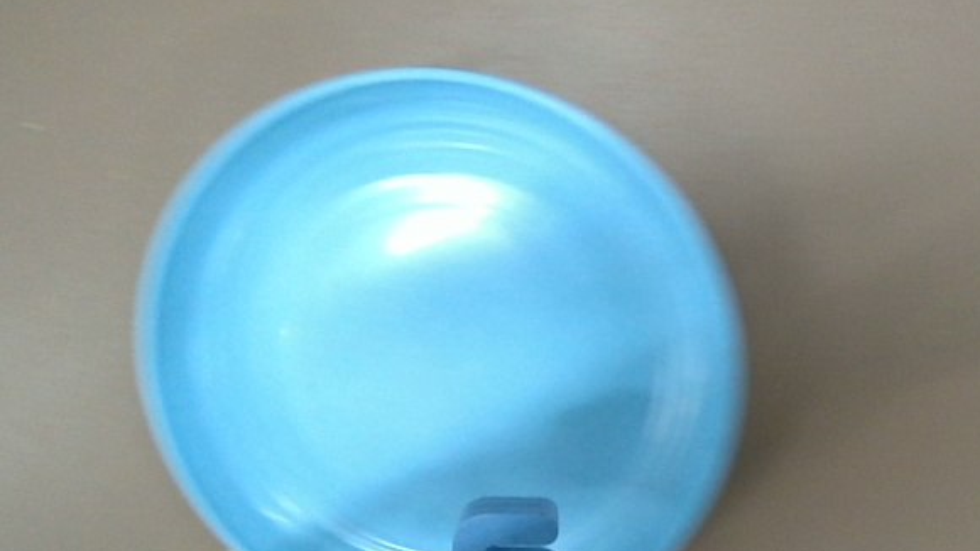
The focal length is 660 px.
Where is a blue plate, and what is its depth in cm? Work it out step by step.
Position in the image: (426, 294)
Opposite edges: (139, 364), (737, 321)
Size in the image = sqrt((737 - 139)^2 + (364 - 321)^2) = 600 px
Actual size: about 19.7 cm
Depth = focal length * actual size / size in the image = 660 * 19.7 / 600 = 21.7 cm
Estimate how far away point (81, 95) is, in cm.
22.1
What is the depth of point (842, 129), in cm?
21.2
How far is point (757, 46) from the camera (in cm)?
20.7
